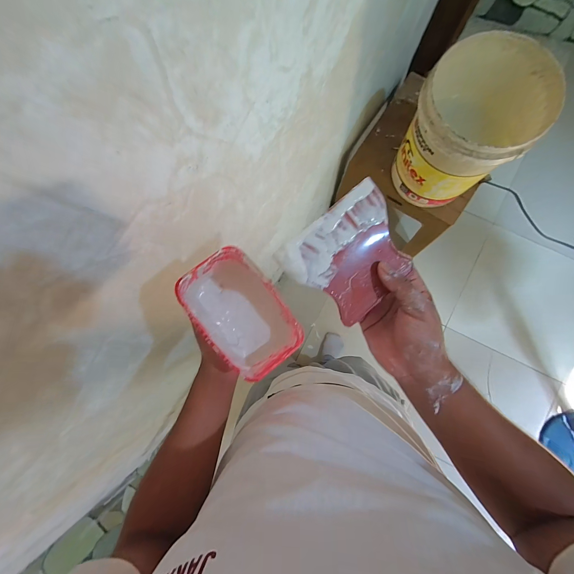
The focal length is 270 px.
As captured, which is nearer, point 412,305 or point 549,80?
point 412,305

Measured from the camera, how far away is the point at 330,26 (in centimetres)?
47.1

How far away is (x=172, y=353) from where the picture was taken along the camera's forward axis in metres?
0.77

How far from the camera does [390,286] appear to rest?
261 mm

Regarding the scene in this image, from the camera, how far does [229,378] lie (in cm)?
39.3

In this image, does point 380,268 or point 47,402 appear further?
point 47,402

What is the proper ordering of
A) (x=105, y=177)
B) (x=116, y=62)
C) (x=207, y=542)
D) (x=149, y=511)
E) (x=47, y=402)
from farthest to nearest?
(x=47, y=402), (x=149, y=511), (x=105, y=177), (x=116, y=62), (x=207, y=542)

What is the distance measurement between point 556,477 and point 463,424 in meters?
0.10

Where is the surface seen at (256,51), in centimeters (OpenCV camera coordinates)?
(-3.9, -30.8, 36.1)

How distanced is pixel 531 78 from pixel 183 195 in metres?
0.90

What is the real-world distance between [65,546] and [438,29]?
217.3 centimetres

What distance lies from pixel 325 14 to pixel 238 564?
684 mm

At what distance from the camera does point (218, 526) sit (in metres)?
0.22

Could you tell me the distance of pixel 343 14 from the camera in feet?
1.59

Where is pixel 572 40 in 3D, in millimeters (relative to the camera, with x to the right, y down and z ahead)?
(1450, -1245, 1376)

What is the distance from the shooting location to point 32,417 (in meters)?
0.40

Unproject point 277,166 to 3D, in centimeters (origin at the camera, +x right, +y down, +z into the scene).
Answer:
(-2.0, -27.5, 62.4)

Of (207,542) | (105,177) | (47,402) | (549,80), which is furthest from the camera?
(549,80)

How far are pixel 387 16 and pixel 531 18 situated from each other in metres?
1.43

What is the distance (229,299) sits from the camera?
40.2 centimetres

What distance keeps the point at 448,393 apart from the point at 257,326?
252mm

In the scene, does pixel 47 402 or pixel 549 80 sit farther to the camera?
pixel 549 80

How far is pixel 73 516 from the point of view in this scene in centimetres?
86.6
